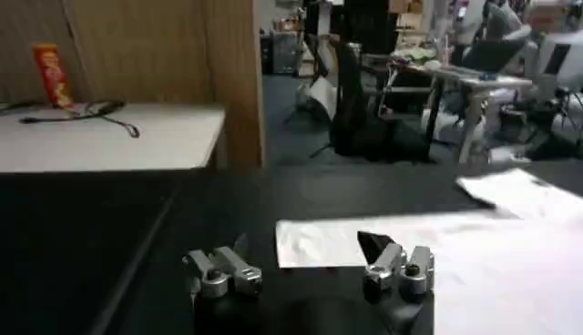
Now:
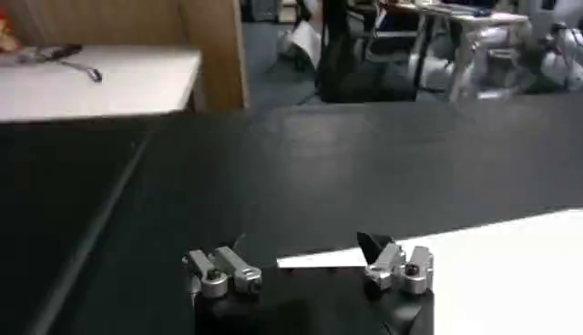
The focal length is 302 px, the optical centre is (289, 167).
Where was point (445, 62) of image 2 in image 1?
[457, 118]
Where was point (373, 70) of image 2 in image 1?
[384, 128]
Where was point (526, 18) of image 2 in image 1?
[530, 82]
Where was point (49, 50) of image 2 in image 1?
[96, 107]
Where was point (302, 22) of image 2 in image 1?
[320, 77]
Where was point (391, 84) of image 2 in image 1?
[402, 140]
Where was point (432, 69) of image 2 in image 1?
[445, 123]
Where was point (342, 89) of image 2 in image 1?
[355, 143]
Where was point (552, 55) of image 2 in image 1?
[559, 117]
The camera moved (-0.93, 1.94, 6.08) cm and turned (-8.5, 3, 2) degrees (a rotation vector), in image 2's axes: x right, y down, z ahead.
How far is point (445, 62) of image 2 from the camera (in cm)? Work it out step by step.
Match in image 1: (457, 118)
Lens distortion: small
Corrected for the turn = (457, 118) rotated by (8.5, -3, -2) degrees = (440, 67)
Shift in x = 440 - 445 = -5 px, too small to triangulate
Depth ≈ 269.0 cm
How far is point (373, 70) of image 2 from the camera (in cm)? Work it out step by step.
Match in image 1: (384, 128)
Lens distortion: small
Corrected for the turn = (384, 128) rotated by (8.5, -3, -2) degrees = (367, 79)
Shift in y = 79 - 70 = 9 px, too small to triangulate
Depth ≈ 154.3 cm
